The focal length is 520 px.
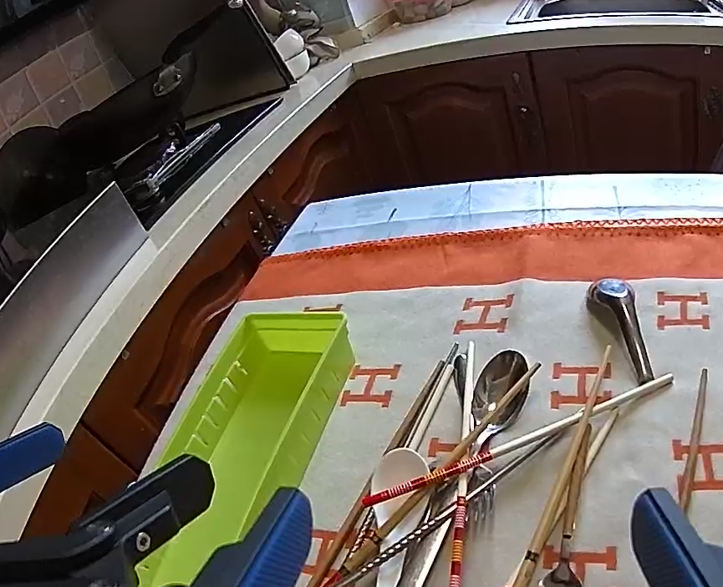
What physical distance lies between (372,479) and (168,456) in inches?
6.90

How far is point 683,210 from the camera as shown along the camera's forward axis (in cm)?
45.9

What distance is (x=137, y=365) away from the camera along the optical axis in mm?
553

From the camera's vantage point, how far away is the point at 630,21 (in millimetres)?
724

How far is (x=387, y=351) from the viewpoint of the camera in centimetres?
45.0

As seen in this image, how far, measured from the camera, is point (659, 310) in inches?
14.62

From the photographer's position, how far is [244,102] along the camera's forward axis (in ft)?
3.350

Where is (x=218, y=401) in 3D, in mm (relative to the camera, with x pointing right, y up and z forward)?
(-132, -93, 446)

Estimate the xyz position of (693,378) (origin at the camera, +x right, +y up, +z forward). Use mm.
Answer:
(239, -58, 311)

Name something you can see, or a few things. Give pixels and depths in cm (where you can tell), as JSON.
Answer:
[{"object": "red-striped chopstick", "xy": [435, 476], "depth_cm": 30.9}, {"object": "sink", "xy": [621, 5]}, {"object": "metal ladle", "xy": [621, 317], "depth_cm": 35.6}]

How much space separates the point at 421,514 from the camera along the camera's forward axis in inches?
12.05

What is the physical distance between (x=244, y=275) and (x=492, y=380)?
0.468m

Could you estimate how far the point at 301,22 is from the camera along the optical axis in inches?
43.03

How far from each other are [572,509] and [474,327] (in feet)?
0.629

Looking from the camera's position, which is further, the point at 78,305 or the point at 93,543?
the point at 78,305

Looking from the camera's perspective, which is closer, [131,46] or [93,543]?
[93,543]

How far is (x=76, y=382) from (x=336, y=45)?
95.6 centimetres

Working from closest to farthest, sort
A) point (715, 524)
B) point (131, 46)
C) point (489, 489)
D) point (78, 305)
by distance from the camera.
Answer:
point (715, 524) < point (489, 489) < point (78, 305) < point (131, 46)
